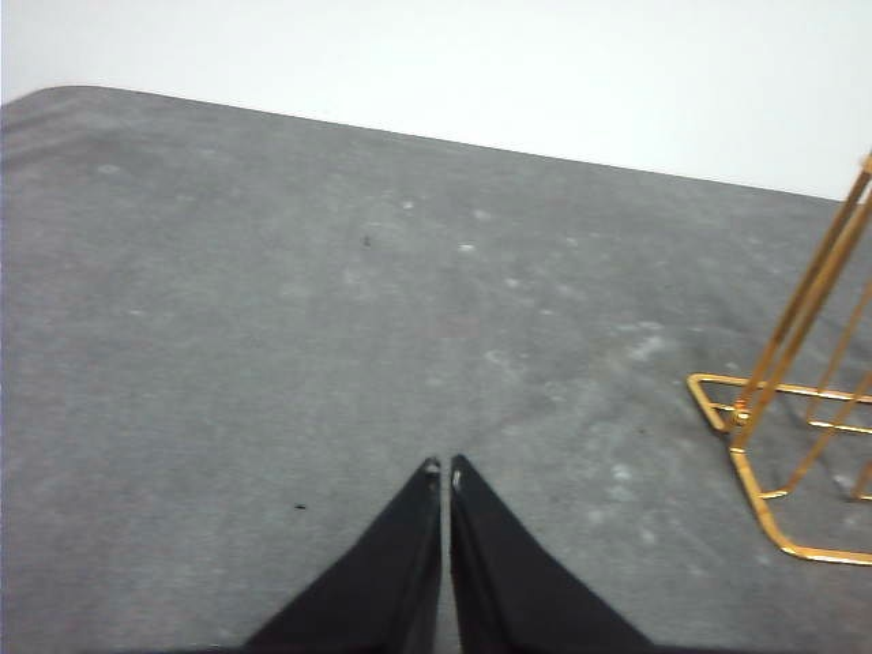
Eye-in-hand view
Does the end effector need a leftward or rightward shift to align with the cupholder at pixel column 736, row 423? Use a full sentence.
The cupholder at pixel column 736, row 423 lies to the gripper's right.
Estimate how much forward motion is left before the fingertips draw level with the cupholder at pixel column 736, row 423. Use a full sentence.
The approach-axis offset between the TCP and the cupholder at pixel column 736, row 423 is 197 mm.
